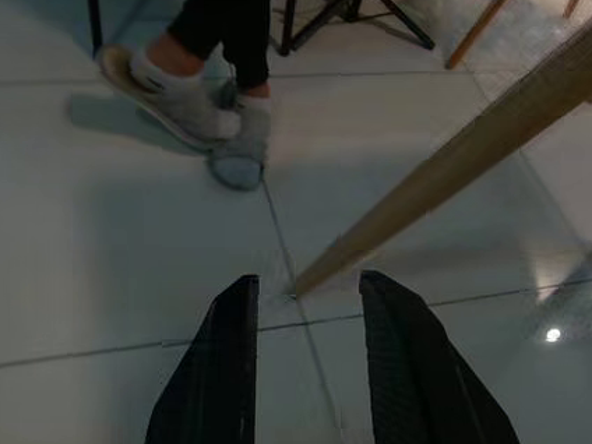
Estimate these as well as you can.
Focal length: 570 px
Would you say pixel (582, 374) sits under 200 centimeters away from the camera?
yes

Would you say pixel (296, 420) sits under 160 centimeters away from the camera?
yes

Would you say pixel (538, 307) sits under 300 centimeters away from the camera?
yes

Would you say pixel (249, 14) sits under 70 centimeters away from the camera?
no

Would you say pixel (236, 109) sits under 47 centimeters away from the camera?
no

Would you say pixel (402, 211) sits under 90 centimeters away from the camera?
yes

